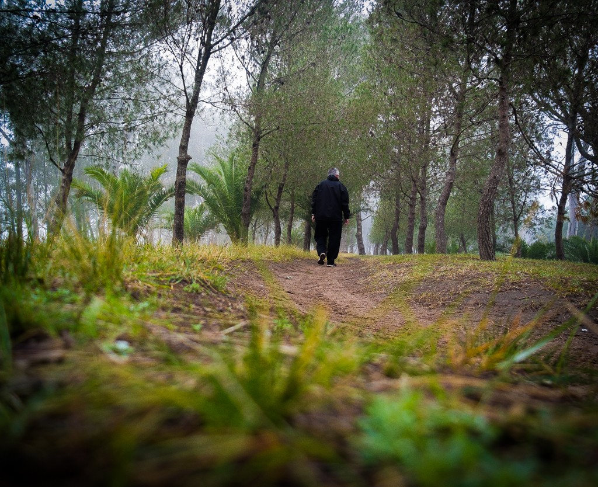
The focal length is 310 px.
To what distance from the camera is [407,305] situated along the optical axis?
3861 millimetres

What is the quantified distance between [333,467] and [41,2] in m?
6.97

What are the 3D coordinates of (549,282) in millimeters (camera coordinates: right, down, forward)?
(3170, 491, 3891)

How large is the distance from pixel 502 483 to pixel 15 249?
2.20m

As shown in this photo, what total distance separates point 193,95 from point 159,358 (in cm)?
681

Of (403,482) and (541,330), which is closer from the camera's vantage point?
(403,482)

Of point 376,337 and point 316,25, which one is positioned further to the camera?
point 316,25

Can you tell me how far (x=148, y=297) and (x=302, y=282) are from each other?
3.78 metres

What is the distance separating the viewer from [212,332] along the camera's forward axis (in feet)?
4.33

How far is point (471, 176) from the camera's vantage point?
48.5 ft

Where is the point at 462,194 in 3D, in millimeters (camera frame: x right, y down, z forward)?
(9014, -2683, 16938)

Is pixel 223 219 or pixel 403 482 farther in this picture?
pixel 223 219

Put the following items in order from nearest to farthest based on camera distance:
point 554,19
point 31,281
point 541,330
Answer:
point 31,281 → point 541,330 → point 554,19

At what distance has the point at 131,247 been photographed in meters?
2.74

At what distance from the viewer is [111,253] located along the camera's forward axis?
1794 mm

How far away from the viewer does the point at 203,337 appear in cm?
114

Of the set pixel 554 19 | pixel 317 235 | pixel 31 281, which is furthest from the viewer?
pixel 317 235

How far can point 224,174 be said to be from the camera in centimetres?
1349

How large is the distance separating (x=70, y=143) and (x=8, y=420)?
8197 mm

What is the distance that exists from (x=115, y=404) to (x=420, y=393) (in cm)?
66

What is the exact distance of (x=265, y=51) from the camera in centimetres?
855

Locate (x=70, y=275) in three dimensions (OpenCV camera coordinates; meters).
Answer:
(-1.21, 0.17, 1.63)

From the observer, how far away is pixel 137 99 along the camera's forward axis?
7465 millimetres
